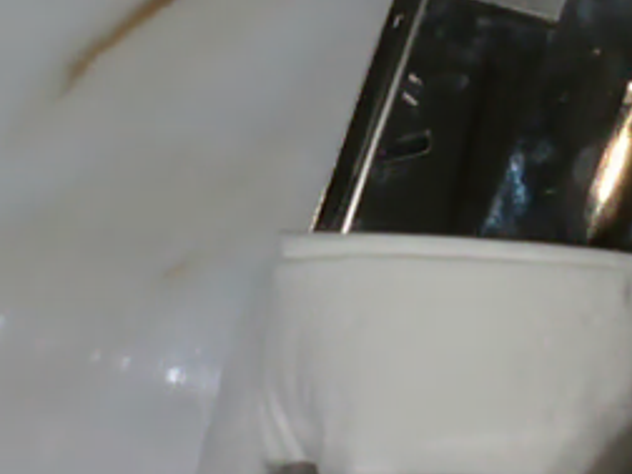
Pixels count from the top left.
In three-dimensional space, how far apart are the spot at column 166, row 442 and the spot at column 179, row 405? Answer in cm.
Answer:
about 1.1 centimeters
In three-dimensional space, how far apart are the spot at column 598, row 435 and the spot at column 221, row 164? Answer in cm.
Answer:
about 16.9 centimeters
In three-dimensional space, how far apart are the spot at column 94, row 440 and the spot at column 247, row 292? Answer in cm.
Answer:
about 6.2 centimeters
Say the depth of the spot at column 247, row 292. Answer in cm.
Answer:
about 32.2 centimeters
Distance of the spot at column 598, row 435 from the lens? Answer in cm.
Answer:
about 18.3 centimeters
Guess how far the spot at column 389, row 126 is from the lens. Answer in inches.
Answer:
about 12.4 inches
